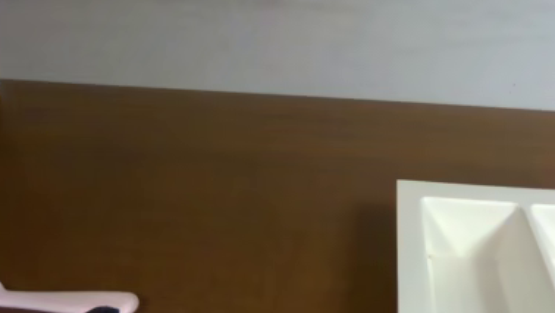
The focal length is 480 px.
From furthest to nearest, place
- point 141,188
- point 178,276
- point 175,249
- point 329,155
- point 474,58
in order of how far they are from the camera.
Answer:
point 474,58
point 329,155
point 141,188
point 175,249
point 178,276

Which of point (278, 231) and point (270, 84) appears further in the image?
point (270, 84)

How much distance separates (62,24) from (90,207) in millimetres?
323

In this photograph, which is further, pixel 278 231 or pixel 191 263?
pixel 278 231

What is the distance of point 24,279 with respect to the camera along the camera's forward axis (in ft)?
1.200

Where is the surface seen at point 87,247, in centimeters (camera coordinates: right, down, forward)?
(-14.3, 7.0, 39.2)

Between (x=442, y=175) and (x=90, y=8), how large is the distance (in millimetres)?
478

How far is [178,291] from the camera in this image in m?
0.342

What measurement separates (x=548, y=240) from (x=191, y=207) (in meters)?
0.290

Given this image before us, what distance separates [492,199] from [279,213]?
0.577ft

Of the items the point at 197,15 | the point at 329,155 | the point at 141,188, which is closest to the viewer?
the point at 141,188

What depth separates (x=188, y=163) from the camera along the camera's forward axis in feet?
1.618

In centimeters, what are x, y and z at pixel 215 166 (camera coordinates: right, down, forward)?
(-5.9, 1.0, 48.7)

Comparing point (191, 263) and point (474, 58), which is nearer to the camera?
point (191, 263)

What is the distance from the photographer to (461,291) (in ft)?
1.055

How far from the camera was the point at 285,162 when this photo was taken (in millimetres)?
485

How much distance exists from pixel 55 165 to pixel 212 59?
8.87 inches

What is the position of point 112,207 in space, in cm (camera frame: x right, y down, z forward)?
(-13.9, 4.4, 43.6)

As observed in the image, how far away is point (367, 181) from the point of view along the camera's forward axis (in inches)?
17.54

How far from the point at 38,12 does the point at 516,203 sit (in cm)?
61.4

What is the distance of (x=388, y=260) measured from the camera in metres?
0.350

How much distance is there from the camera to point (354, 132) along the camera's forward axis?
0.531 m

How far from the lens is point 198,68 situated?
2.103 feet
